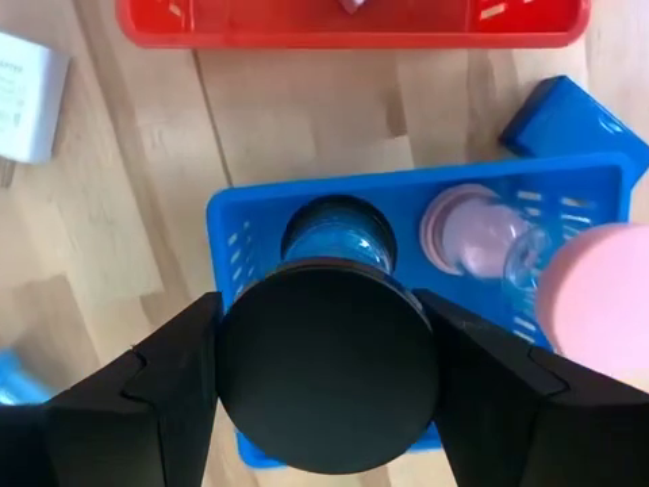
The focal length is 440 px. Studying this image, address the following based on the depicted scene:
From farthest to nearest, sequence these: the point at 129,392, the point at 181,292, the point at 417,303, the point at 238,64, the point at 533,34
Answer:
the point at 181,292
the point at 238,64
the point at 533,34
the point at 417,303
the point at 129,392

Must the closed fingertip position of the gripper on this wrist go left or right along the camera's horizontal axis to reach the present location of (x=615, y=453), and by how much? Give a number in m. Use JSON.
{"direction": "right", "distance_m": 0.031}

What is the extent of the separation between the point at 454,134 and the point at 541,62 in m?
0.05

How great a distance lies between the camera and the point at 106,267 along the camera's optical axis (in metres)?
0.20

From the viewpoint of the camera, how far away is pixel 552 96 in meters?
0.20

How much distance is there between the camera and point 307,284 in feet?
0.27

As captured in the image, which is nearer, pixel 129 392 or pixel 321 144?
pixel 129 392

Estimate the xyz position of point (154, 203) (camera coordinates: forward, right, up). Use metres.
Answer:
(0.200, -0.080, 0.019)

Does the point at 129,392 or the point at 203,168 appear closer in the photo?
the point at 129,392

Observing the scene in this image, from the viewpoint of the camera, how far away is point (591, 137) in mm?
210

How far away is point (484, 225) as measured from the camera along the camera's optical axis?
0.18 meters

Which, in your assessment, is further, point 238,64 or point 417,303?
point 238,64

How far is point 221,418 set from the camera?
9.09 inches

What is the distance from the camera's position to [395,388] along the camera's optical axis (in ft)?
0.28

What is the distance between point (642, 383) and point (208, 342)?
0.895 feet

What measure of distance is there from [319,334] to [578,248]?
0.08 m

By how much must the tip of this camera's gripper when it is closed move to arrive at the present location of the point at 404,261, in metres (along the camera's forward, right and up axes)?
(0.114, 0.039, 0.009)

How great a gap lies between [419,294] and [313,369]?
33 millimetres

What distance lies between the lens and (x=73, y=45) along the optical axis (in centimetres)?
18.0

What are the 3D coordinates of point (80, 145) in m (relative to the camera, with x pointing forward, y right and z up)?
(0.189, -0.111, 0.044)

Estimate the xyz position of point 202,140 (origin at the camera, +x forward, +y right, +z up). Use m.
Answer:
(0.197, -0.056, 0.047)

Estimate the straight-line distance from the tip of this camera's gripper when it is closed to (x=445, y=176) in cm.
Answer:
7.6

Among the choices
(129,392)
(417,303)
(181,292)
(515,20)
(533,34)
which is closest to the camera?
(129,392)

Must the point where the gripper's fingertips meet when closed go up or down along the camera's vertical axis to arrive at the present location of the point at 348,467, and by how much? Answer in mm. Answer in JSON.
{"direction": "down", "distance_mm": 27}

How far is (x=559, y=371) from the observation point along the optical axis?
2.71 inches

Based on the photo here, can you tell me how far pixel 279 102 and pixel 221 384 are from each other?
14.4 cm

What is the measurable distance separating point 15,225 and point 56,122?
5.4 centimetres
